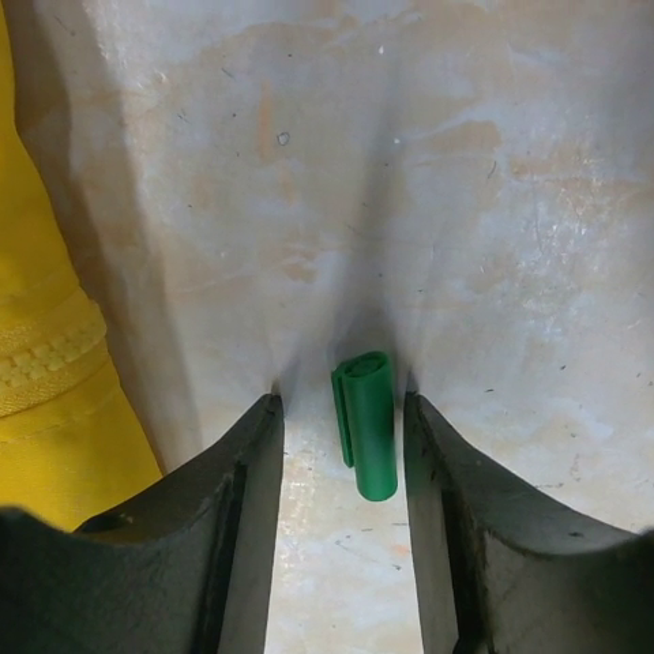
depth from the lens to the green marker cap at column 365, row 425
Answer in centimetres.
approximately 14.2 centimetres
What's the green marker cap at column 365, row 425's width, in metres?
approximately 0.015 metres
